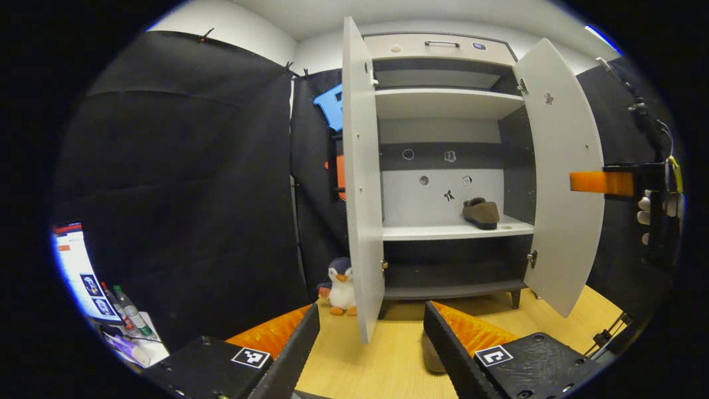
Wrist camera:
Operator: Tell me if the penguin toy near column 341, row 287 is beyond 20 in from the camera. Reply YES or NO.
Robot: YES
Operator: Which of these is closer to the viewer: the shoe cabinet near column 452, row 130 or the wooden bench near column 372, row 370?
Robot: The wooden bench
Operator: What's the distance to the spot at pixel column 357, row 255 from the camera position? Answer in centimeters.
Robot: 35.1 cm
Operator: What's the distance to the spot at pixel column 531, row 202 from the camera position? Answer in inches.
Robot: 20.3 in
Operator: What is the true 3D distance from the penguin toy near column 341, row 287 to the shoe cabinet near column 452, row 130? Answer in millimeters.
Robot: 858 mm
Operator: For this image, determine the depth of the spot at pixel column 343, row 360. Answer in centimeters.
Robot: 42.5 cm
